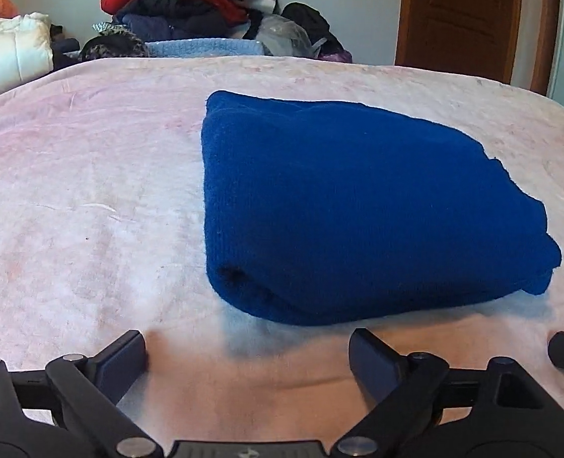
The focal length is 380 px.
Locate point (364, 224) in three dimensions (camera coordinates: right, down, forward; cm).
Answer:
(3.7, -0.2, 17.2)

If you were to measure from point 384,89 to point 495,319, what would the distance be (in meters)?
0.437

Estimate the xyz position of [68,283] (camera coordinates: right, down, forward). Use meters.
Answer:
(-0.104, 0.025, 0.166)

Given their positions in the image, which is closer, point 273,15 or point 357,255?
point 357,255

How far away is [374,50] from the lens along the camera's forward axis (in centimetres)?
196.7

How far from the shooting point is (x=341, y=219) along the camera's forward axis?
6.79 inches

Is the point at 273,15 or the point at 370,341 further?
the point at 273,15

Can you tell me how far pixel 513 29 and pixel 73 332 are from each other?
241.8 cm

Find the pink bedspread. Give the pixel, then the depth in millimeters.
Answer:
[51,214], 210 millimeters

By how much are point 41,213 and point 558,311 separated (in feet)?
1.061

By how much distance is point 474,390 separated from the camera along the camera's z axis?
0.292 ft

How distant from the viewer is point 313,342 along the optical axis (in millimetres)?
156

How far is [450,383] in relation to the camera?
91 millimetres

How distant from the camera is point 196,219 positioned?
218 millimetres

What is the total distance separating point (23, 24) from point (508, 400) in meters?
0.755

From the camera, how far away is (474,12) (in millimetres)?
1727

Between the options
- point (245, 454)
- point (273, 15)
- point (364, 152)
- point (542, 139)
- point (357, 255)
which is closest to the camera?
point (245, 454)

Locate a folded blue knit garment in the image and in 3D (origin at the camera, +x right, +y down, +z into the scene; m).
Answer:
(358,214), at (0.035, -0.007, 0.176)

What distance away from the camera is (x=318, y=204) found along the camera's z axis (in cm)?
17.8
